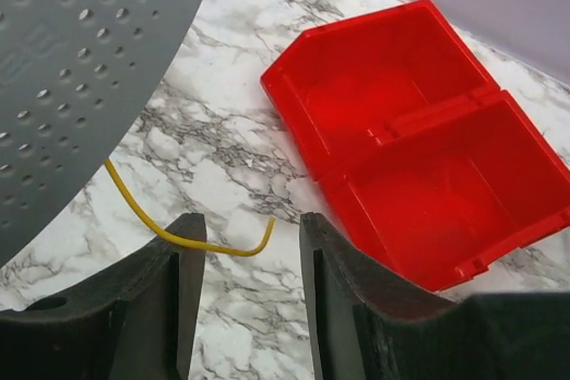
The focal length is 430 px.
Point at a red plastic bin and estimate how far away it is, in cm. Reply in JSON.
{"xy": [439, 179], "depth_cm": 41.5}
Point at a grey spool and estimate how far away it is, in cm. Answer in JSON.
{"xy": [6, 75], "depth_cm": 6.1}
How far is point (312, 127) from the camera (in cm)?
38.0
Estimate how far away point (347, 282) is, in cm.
8.5
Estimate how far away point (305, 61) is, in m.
0.412
